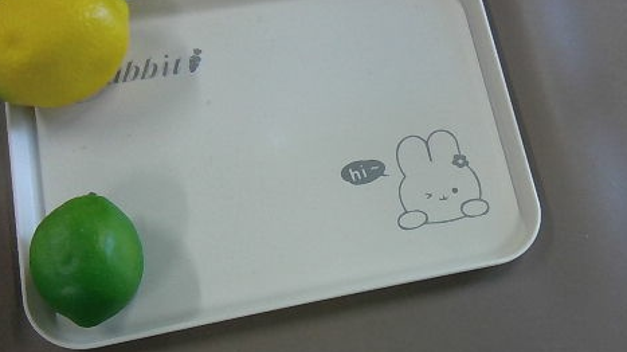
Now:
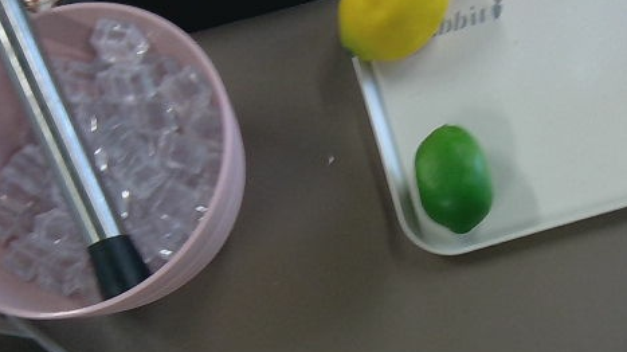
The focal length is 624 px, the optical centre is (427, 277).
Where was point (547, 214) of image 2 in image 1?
[207, 306]
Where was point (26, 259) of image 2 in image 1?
out of view
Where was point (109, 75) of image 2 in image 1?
out of view
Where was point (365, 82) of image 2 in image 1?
[16, 130]
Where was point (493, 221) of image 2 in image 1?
[141, 310]
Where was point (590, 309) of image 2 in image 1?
out of view
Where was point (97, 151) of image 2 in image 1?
out of view
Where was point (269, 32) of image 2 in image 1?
out of view
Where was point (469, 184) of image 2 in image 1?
[92, 271]
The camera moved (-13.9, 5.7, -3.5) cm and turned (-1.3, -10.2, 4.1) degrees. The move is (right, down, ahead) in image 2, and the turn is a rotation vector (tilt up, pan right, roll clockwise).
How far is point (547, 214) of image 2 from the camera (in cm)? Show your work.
Same point in image 1: (207, 306)
Lens distortion: small
Corrected for the turn = (207, 306) rotated by (1.3, 10.2, -4.1) degrees = (328, 302)
Parallax in x = 328 − 547 = -219 px
Pixels from centre = 328 − 427 = -99 px
Depth = (focal length × move right − pixels from centre × move ahead) ÷ parallax = (624 × (-13.9) − (-99) × (-3.5)) ÷ (-219) = (-8673.6 − 346.5) ÷ (-219) = -9020.1 ÷ (-219) = 41.2 cm
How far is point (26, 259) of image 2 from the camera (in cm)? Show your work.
Same point in image 1: out of view, so can't triangulate
Estimated depth ≈ 39.3 cm
